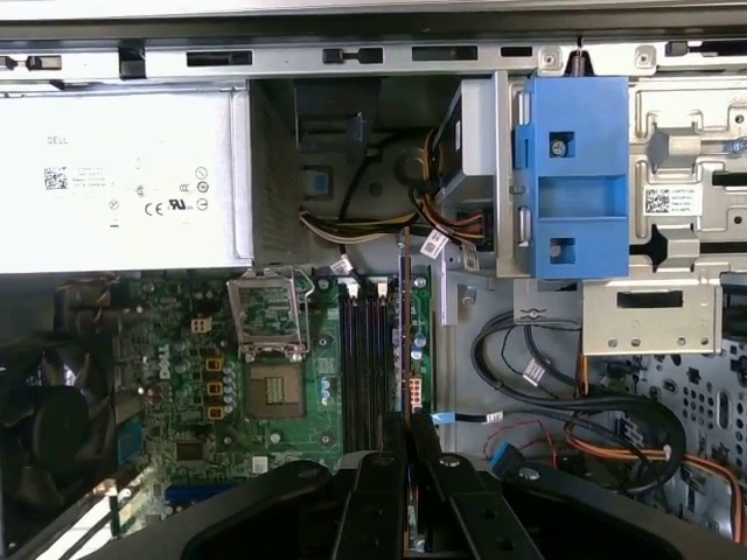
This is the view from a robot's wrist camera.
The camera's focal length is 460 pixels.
Grasp planning: width of the blue drive bracket at (572, 151), in cm? Round it. Number only. Answer: 4
Longest side of the blue drive bracket at (572, 151) — how long, in cm? Round it. Number only. Answer: 8
depth of the blue drive bracket at (572, 151)
Answer in cm. Round it. Number only. Answer: 19
